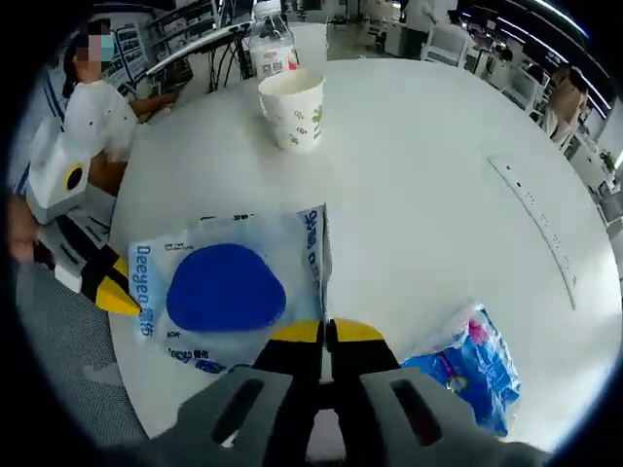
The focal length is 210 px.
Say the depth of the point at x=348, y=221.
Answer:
about 17.9 cm
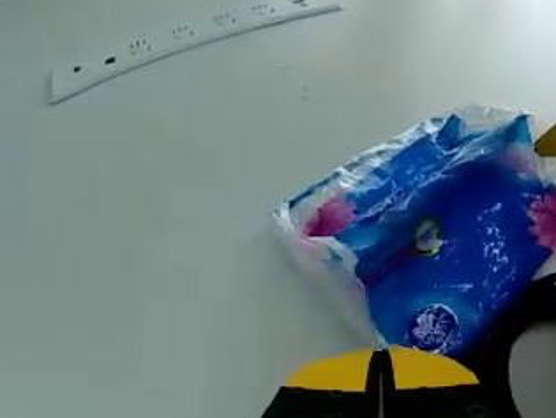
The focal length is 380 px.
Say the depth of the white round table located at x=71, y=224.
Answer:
about 19.0 cm
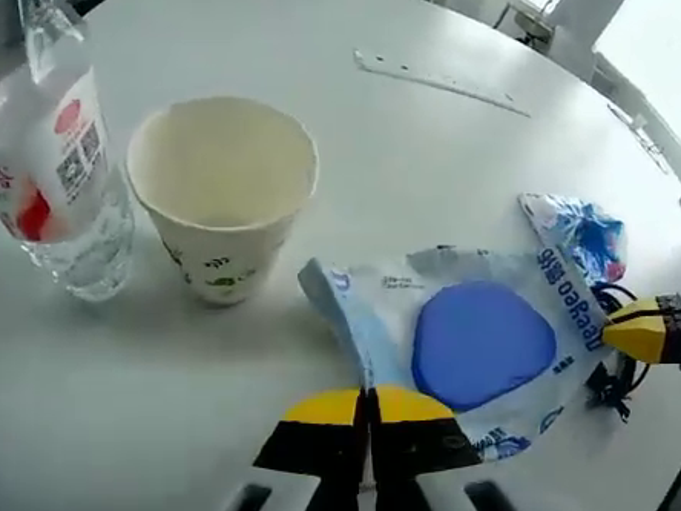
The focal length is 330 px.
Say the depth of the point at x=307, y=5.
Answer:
about 42.7 cm
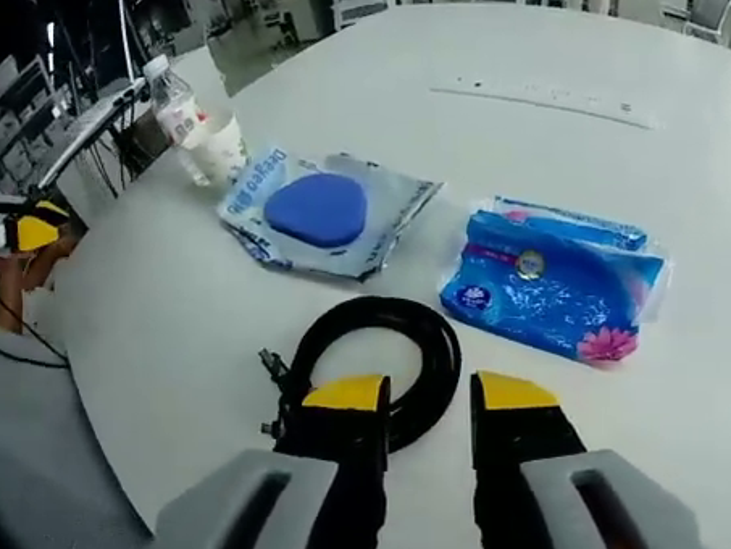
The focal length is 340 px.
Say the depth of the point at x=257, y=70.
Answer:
about 327.9 cm
